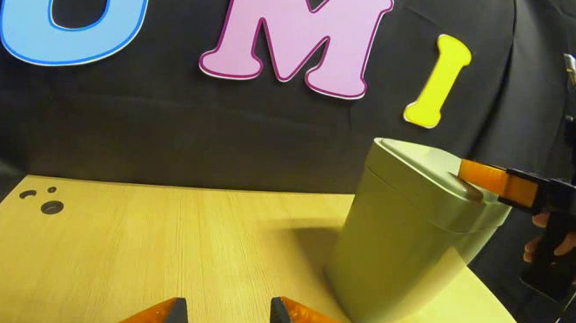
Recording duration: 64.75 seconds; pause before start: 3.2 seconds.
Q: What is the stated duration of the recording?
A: 64.75 seconds
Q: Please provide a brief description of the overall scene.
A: A tilted olive-coloured container is held at its rim by a gripper with an orange tip above a pale wooden surface. Behind it hangs a black backdrop decorated with large colourful letters. The orange tips of another gripper are visible at the bottom edge of the picture.
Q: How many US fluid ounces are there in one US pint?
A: 16 fluid ounces
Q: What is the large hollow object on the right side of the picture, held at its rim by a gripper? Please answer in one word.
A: Container
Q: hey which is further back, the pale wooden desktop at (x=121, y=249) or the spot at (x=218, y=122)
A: the spot at (x=218, y=122)
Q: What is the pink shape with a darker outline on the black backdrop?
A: The letter M
